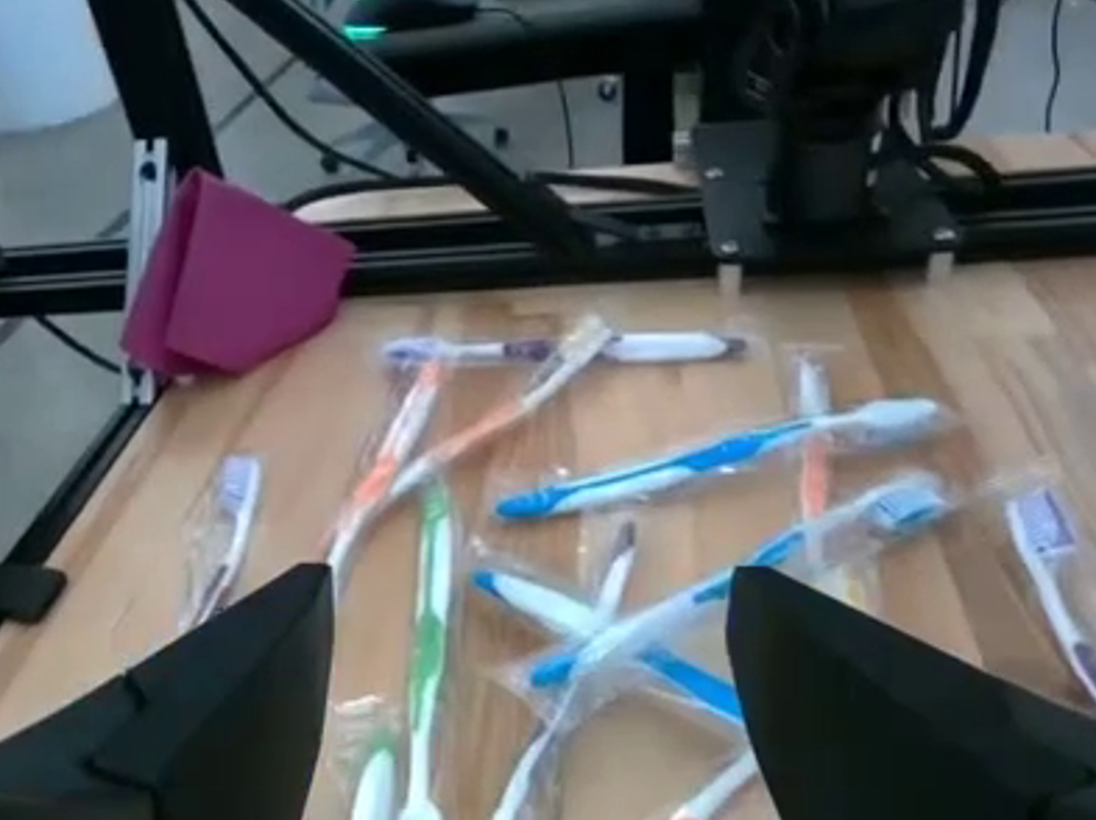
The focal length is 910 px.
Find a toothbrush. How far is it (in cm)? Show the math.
Location: (896, 419)
Edges: (498, 503), (941, 412)
Span in pixels = √((941 - 498)² + (503 - 412)²) = 452 px
Actual span ≈ 18.7 cm
Depth = focal length × actual span / span in pixels = 910 × 18.7 / 452 = 37.6 cm
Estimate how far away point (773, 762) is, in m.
0.093
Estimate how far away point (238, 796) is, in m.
0.074
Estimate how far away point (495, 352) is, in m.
0.469
